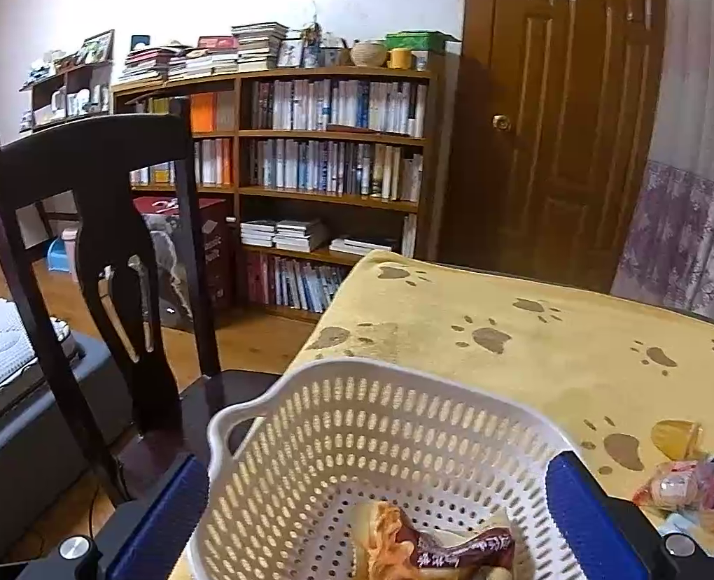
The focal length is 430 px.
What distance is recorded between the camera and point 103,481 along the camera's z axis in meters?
0.568

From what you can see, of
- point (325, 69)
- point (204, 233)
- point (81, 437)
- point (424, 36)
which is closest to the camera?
point (81, 437)

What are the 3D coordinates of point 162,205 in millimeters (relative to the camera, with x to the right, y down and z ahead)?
(-861, -391, 1756)

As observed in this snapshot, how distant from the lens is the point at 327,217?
1908mm

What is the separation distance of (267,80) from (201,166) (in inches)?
20.78

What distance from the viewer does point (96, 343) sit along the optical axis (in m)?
1.159

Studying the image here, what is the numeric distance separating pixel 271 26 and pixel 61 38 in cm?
194.6

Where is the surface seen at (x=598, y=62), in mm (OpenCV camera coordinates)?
(947, -952, 1368)

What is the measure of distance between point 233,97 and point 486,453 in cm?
186.2

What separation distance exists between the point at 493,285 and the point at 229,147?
1632mm

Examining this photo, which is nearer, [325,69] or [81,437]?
[81,437]

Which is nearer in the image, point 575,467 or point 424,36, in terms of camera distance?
point 575,467

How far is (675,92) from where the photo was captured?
1.071m

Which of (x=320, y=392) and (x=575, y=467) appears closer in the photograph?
(x=575, y=467)

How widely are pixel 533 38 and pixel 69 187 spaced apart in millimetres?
1679

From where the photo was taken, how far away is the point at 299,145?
5.699ft

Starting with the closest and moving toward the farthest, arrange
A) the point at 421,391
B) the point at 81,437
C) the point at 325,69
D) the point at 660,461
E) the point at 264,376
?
the point at 421,391, the point at 660,461, the point at 81,437, the point at 264,376, the point at 325,69

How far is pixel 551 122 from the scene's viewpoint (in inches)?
60.22

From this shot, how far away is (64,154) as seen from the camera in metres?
0.473

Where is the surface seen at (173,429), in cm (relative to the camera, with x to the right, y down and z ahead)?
(-33.0, 24.0, 69.1)

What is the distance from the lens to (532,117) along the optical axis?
1550 mm

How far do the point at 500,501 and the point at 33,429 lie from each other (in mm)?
1116

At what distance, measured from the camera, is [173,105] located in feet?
2.203
